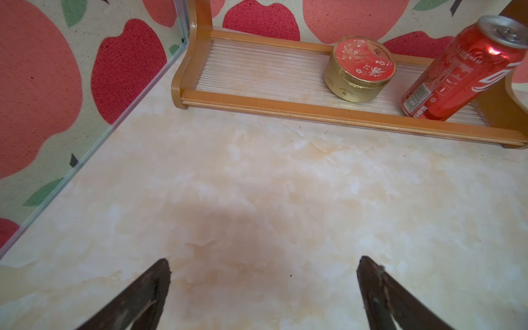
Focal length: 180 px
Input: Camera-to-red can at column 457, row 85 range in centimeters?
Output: 21.8 cm
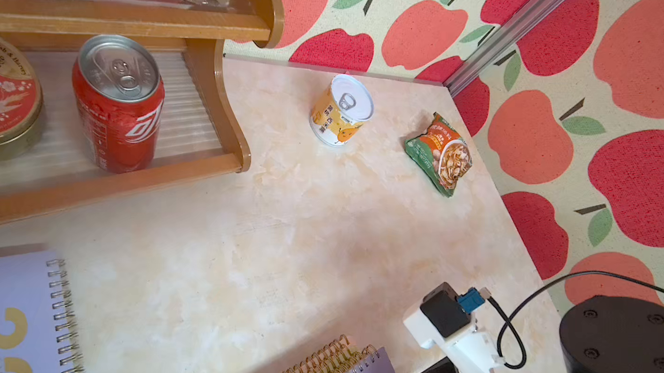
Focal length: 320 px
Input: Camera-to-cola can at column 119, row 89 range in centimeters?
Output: 23.1 cm
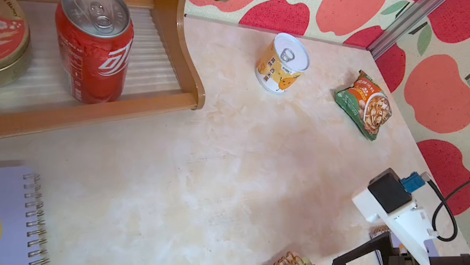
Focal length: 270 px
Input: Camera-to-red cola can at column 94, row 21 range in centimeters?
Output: 22.8 cm
